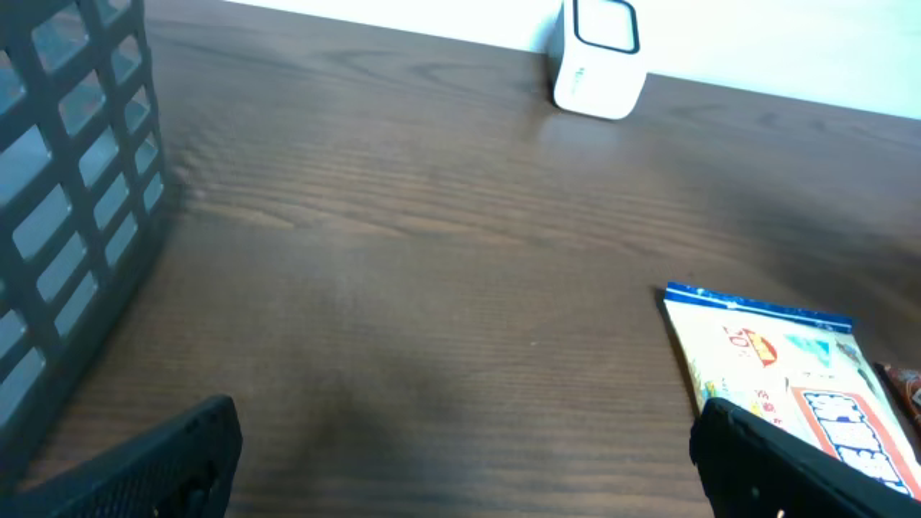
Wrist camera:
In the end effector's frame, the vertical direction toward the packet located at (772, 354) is down.
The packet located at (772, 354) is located 27 cm from the end effector's fingertips.
